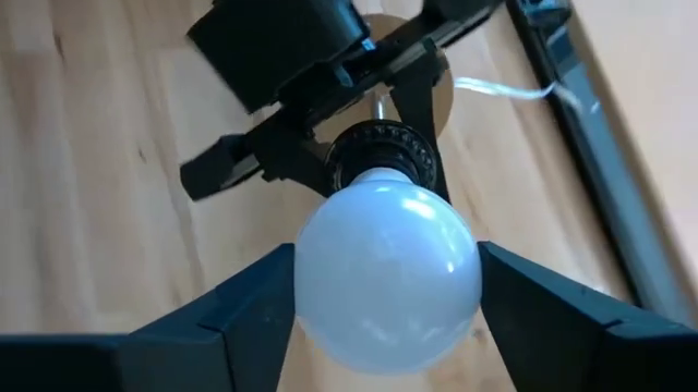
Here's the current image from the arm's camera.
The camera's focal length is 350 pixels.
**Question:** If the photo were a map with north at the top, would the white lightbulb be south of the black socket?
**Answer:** yes

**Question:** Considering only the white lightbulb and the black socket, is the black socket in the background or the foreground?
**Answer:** the background

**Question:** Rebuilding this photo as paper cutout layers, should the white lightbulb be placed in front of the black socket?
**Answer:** yes

